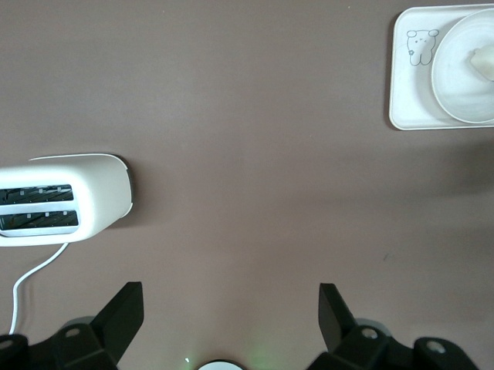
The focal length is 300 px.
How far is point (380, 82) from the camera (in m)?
0.579
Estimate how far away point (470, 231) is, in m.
0.642
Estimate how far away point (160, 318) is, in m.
0.685
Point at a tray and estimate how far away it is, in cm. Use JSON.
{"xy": [415, 109], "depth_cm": 58.6}
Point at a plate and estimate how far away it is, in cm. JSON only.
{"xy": [464, 92], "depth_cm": 58.1}
